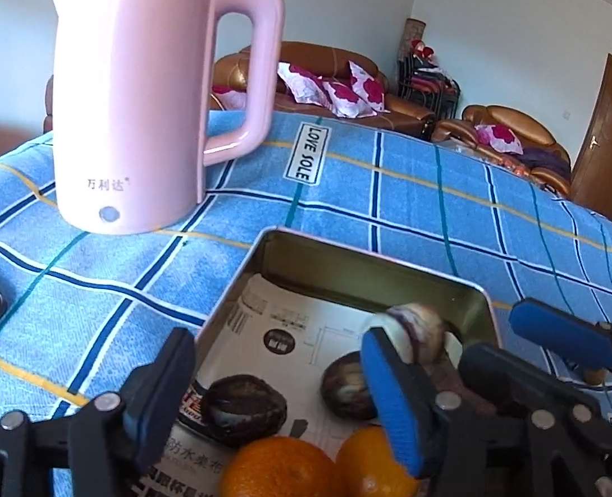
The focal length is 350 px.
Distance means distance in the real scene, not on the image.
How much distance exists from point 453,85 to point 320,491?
4.349m

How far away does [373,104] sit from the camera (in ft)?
9.189

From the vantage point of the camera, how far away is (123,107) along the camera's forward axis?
0.652 ft

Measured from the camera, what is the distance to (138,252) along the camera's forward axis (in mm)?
228

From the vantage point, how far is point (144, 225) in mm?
247

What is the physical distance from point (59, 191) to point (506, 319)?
0.389 metres

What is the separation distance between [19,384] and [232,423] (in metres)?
0.118

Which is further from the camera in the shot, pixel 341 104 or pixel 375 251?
pixel 341 104

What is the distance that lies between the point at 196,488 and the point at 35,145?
37.9 centimetres

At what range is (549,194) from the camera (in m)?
0.418

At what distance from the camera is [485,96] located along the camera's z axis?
348.5cm

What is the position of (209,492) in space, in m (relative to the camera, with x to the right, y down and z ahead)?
(-0.038, 0.102, 0.112)

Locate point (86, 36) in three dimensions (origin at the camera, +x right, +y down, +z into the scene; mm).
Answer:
(-144, -144, 162)

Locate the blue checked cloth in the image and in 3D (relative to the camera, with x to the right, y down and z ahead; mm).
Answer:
(426, 201), at (132, -51, 356)

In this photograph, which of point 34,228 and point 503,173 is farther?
point 503,173

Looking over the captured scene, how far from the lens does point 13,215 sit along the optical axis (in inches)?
8.24

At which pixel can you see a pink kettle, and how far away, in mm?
(143,88), 198 mm

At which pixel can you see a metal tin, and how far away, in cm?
[366,268], 21.3 cm

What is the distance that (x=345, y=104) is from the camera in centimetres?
235.5

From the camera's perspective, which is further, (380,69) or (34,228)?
(380,69)
